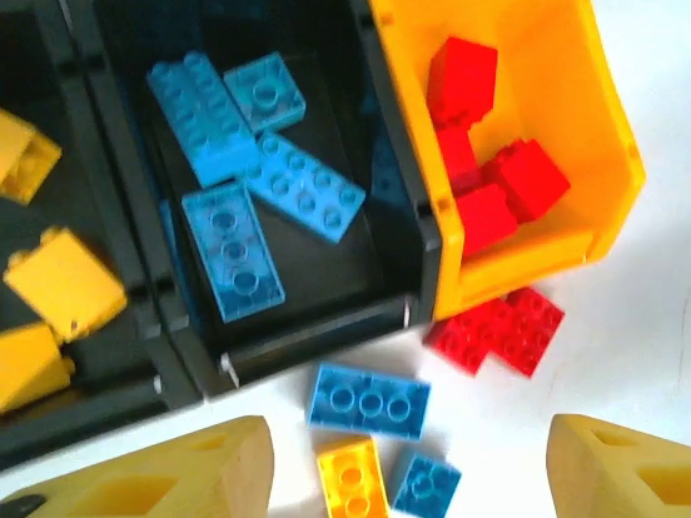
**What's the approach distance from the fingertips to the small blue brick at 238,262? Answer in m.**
0.151 m.

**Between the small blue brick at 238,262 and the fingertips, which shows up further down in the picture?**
The fingertips.

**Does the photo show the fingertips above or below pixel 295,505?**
Above.

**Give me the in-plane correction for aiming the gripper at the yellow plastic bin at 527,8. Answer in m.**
0.071 m right, 0.080 m up.

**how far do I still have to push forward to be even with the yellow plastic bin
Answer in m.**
0.254 m.

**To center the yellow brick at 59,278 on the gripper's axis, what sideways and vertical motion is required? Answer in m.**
0.154 m left, 0.029 m down.

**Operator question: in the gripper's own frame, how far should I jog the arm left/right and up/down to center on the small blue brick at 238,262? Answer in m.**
0.084 m left, 0.036 m down.

